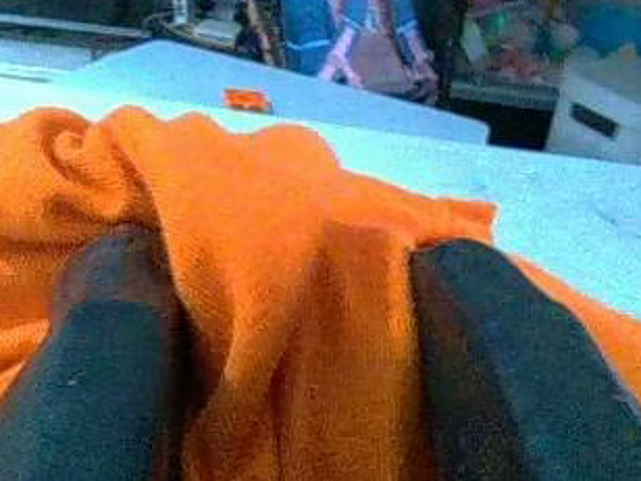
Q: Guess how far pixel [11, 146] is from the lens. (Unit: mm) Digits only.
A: 107
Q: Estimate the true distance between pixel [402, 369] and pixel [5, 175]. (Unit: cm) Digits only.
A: 5.5
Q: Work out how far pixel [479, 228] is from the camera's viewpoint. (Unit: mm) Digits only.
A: 114
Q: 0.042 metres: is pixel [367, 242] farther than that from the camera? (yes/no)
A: Yes.
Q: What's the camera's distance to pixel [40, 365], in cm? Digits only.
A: 6.9
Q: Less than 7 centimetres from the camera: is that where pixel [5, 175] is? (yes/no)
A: No.
